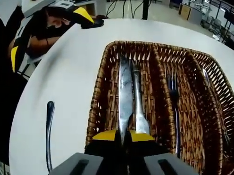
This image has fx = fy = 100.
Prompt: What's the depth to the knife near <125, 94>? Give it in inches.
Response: roughly 5.7 in

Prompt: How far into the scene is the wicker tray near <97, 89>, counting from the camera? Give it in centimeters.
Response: roughly 11.2 cm

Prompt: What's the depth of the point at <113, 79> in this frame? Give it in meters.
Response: roughly 0.175 m

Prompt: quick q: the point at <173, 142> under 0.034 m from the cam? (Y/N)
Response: N

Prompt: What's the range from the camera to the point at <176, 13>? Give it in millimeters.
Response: roughly 3013 mm

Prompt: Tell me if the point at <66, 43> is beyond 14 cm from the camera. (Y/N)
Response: Y

